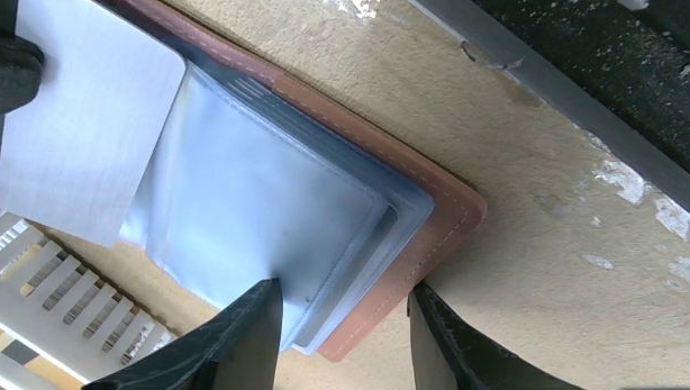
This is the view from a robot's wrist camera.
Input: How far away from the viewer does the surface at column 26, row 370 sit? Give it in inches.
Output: It's 10.2 inches away.
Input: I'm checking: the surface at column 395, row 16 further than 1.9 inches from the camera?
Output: Yes
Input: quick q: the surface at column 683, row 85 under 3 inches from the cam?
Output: No
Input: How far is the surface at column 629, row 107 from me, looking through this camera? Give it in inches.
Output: Maybe 4.2 inches.
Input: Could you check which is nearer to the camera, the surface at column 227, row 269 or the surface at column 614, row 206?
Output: Pretty sure it's the surface at column 614, row 206.
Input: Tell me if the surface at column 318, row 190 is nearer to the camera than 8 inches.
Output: Yes
